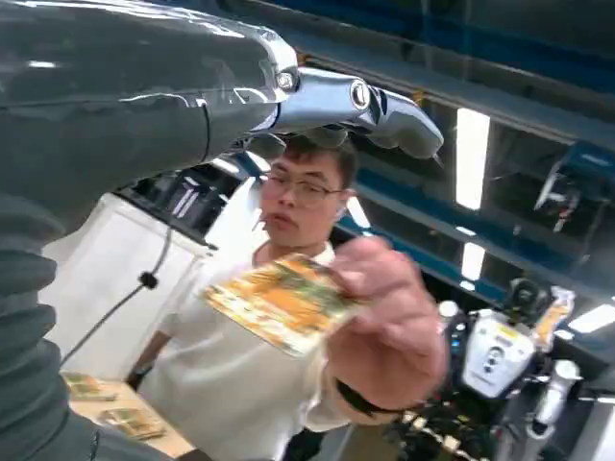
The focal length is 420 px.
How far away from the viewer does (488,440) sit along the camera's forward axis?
1.906 metres

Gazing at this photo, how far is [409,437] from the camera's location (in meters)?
2.020

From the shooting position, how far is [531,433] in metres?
1.775

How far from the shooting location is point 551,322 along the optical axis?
1910mm

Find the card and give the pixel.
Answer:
(282, 301)

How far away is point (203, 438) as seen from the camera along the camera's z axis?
0.731 m

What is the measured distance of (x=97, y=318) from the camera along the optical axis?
0.605 metres
